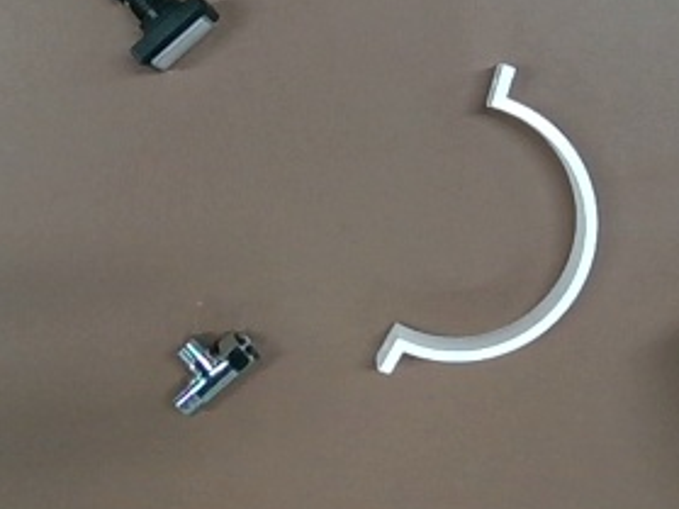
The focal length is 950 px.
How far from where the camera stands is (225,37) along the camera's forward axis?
1.805 feet

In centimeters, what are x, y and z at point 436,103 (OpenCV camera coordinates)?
(5.7, -8.9, 55.7)

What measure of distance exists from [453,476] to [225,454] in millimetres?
144

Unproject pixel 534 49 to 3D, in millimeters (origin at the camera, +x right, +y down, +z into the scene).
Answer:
(114, -120, 551)

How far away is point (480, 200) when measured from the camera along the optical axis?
1.862 feet

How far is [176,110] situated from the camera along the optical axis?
558mm

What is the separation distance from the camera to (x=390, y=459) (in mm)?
598

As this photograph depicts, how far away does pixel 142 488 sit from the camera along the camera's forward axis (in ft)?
1.977

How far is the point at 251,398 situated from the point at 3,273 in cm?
17.2

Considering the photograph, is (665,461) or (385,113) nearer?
(385,113)

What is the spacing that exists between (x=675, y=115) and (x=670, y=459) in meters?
0.213

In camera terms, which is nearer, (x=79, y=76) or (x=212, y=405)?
(x=79, y=76)

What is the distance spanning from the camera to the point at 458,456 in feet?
1.960

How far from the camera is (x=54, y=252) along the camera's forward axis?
57.5 cm

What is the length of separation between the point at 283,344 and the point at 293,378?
0.023 m

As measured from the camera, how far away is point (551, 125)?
0.547 metres

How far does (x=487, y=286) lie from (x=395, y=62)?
146 millimetres

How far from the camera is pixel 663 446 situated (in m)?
0.596

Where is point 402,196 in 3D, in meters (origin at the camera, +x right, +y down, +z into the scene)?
(0.037, -0.035, 0.567)

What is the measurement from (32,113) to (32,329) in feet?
0.441

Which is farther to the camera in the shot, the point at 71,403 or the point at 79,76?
the point at 71,403
